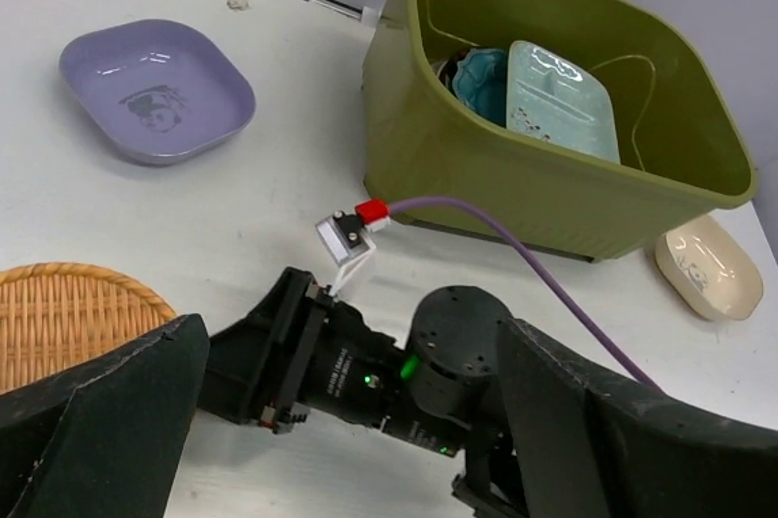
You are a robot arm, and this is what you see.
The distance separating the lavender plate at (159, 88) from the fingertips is 44.2 centimeters.
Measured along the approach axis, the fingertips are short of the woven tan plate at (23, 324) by 11.1 centimeters.
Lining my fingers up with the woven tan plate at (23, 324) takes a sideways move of 22.5 centimeters left.
